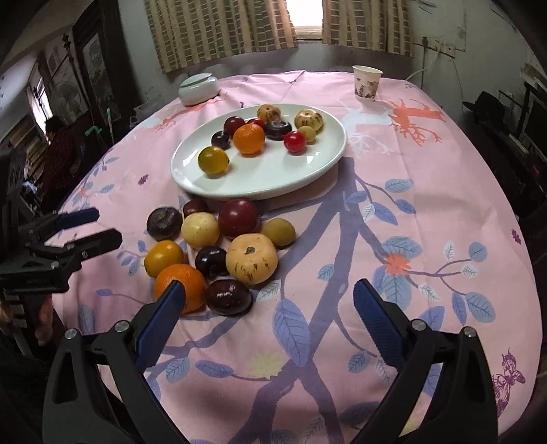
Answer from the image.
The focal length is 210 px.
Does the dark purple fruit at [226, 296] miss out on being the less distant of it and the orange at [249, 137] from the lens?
no
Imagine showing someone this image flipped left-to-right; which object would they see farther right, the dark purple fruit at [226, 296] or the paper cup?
the dark purple fruit
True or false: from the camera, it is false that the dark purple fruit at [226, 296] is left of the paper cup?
false
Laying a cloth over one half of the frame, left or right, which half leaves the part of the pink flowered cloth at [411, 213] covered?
right
